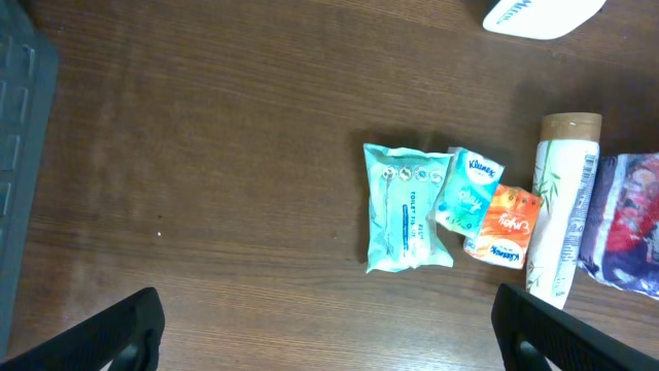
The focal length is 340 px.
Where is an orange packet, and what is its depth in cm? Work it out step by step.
Pixel: (499, 245)
Endpoints: (491, 263), (513, 188)
Size in the image = √((513 - 491)² + (263 - 188)²) = 78 px
True size ≈ 7.6 cm
Depth = focal length × true size / size in the image = 340 × 7.6 / 78 = 33.1 cm
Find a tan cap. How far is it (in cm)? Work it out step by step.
Pixel: (578, 125)
Endpoints: (571, 112), (571, 138)
Size in the image = 138 - 112 = 26 px
True size ≈ 2.5 cm
Depth = focal length × true size / size in the image = 340 × 2.5 / 26 = 32.7 cm
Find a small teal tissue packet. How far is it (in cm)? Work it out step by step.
Pixel: (406, 170)
Endpoints: (407, 148), (410, 267)
Size in the image = √((410 - 407)² + (267 - 148)²) = 119 px
True size ≈ 11.1 cm
Depth = focal length × true size / size in the image = 340 × 11.1 / 119 = 31.7 cm
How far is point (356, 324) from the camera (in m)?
0.337
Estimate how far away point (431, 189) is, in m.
0.310
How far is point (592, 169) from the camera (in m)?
0.305
